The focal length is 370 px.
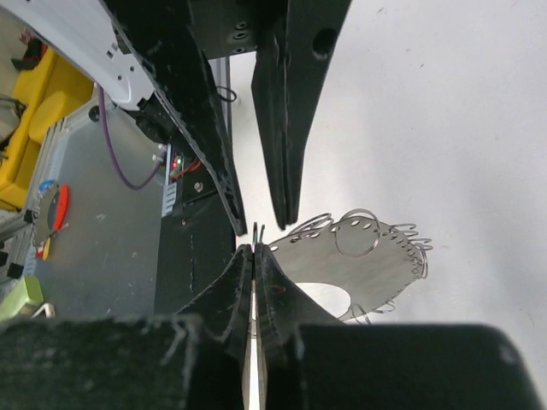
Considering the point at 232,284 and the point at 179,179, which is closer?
the point at 232,284

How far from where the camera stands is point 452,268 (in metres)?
0.333

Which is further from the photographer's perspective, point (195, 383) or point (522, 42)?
point (522, 42)

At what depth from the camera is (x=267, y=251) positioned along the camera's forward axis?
0.131 metres

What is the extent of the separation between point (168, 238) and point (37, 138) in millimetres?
2061

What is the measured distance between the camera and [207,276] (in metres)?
0.465

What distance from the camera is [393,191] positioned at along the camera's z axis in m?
0.393

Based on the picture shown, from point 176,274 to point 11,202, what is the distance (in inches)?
85.84

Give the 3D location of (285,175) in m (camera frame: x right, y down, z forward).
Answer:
(0.004, -0.011, 0.144)

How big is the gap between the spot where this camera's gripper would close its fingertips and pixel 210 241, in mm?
349

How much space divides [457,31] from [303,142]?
1.348ft

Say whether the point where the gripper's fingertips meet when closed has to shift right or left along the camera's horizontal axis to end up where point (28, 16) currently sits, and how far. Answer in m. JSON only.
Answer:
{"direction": "left", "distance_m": 0.244}

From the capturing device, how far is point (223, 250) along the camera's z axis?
0.471 m

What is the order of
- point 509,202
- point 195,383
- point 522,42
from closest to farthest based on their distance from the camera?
point 195,383, point 509,202, point 522,42

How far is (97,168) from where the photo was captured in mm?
728

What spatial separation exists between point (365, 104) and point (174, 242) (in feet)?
1.038

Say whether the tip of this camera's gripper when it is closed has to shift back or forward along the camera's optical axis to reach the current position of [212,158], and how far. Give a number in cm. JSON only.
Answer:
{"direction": "back", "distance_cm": 2.0}

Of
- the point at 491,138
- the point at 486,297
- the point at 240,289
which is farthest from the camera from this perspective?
the point at 491,138

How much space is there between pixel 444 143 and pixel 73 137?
31.40 inches

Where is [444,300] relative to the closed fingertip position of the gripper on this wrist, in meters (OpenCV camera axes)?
(0.157, 0.064, 0.176)

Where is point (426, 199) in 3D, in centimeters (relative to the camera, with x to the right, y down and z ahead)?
(15.1, -0.5, 37.2)

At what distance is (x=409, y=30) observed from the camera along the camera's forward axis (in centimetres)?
47.9

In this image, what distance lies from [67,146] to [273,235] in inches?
25.80

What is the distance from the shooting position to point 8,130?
7.489 ft

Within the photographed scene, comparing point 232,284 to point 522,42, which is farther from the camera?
point 522,42

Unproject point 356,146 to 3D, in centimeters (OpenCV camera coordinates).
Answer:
(9.8, -6.9, 44.2)

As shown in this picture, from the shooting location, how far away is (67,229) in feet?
2.254
